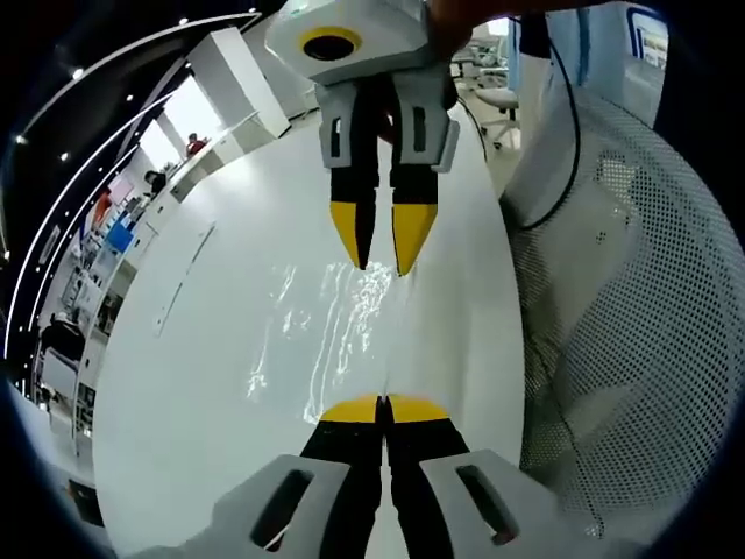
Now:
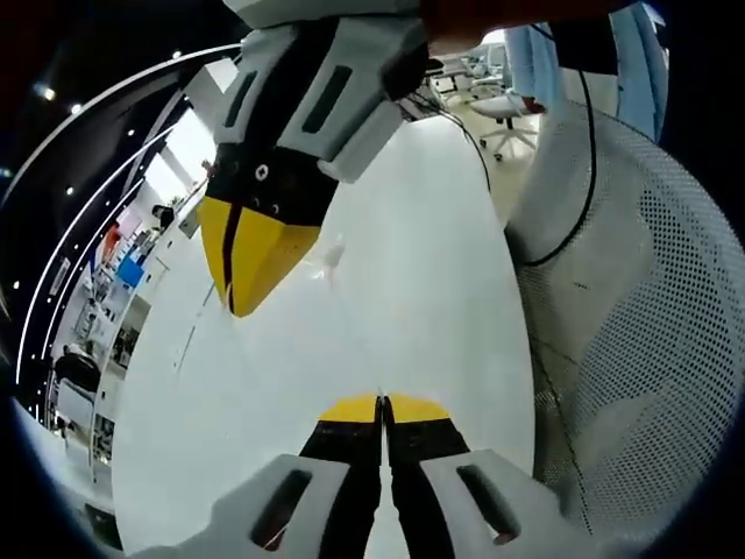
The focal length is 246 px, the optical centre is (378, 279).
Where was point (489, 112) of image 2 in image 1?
[494, 101]
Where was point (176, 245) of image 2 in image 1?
[166, 210]
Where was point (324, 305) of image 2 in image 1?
[314, 257]
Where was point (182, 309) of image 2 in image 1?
[170, 267]
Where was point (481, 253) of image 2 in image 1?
[474, 216]
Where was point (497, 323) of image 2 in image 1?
[487, 280]
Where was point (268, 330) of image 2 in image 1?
[256, 281]
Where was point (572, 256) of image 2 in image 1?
[562, 224]
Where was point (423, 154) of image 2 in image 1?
hidden
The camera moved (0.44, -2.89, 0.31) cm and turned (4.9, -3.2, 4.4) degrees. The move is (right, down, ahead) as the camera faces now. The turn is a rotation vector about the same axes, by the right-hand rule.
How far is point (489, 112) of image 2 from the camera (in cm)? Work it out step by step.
Same point in image 1: (494, 101)
Lens distortion: too large to triangulate
Depth ≈ 130.4 cm
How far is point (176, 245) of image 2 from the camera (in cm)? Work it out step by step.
Same point in image 1: (166, 210)
Lens distortion: too large to triangulate
Depth ≈ 196.6 cm
